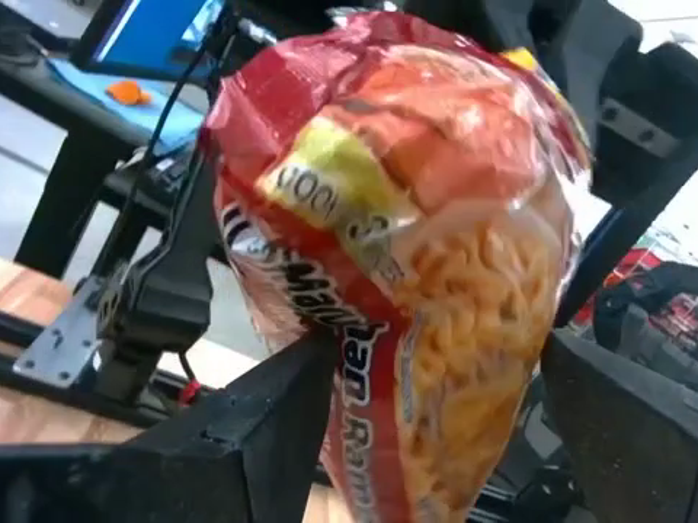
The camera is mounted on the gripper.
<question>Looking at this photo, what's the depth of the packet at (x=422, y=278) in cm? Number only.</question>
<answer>8.3</answer>
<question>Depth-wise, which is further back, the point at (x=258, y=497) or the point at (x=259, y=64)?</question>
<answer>point at (x=259, y=64)</answer>
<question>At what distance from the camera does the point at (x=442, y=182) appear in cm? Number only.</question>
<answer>7.6</answer>
